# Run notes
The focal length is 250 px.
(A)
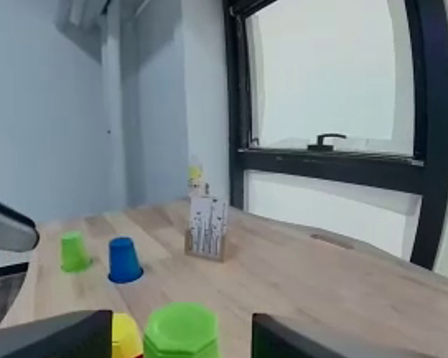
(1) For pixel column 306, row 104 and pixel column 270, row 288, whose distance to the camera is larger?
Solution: Pixel column 306, row 104
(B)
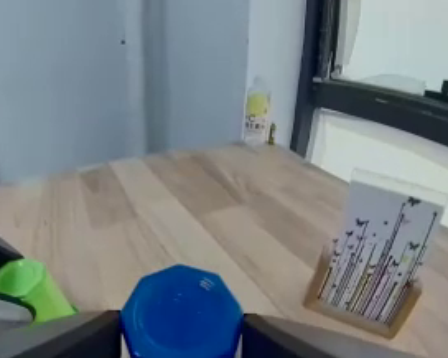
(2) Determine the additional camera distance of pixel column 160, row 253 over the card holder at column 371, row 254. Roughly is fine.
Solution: 8 cm
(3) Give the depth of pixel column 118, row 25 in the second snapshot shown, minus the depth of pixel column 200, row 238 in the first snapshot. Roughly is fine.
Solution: 66 cm
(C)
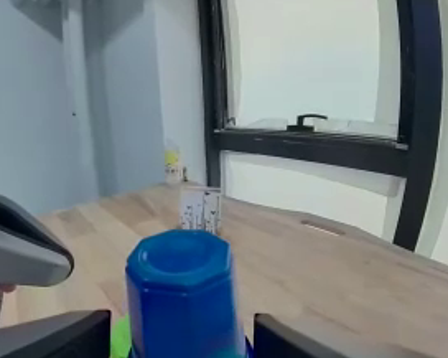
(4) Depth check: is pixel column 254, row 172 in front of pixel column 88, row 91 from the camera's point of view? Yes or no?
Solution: Yes
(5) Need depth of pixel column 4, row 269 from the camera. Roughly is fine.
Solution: 11 cm
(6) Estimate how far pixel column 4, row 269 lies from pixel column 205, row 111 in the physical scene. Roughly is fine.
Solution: 119 cm
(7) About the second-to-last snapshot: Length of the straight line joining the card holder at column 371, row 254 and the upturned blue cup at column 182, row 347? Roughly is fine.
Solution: 21 cm
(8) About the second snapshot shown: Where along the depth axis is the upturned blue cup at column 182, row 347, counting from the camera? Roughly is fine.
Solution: 8 cm
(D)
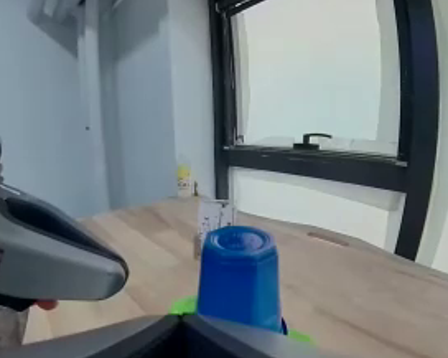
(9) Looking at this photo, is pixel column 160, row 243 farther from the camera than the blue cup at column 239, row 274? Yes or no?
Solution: Yes
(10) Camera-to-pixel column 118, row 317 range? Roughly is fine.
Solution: 36 cm
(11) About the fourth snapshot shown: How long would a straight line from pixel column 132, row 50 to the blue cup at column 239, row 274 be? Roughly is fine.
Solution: 158 cm
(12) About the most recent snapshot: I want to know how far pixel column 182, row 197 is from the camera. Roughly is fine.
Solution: 111 cm
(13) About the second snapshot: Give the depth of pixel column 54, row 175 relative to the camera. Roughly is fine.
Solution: 50 cm
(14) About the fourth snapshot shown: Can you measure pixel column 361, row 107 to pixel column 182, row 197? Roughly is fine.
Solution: 82 cm
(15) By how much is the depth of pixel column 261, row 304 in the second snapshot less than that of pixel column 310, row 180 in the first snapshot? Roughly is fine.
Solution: 82 cm
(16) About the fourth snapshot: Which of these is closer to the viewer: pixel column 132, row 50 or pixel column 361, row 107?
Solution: Pixel column 361, row 107
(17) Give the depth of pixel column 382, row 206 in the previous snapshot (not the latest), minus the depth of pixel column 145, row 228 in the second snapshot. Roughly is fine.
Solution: 47 cm
